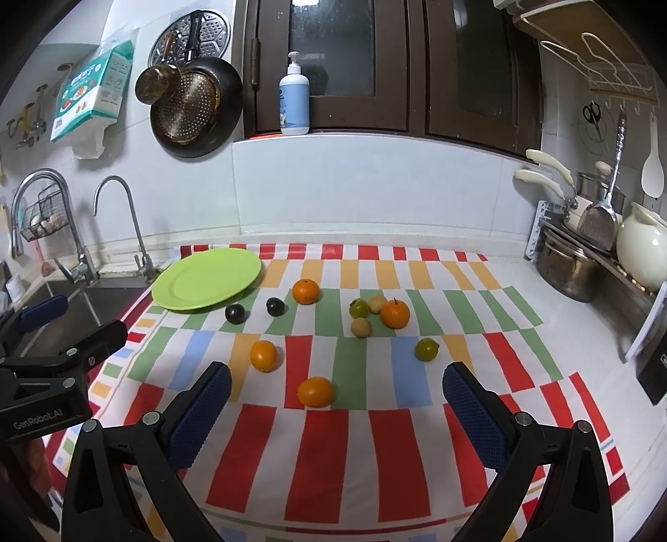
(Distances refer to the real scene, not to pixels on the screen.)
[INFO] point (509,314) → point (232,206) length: 0.581 m.
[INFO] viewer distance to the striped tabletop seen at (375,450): 0.199 m.
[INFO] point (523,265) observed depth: 0.518 m.
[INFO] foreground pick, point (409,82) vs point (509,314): Point (509,314).
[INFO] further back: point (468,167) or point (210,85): Point (468,167).
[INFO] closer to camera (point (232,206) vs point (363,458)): Point (363,458).
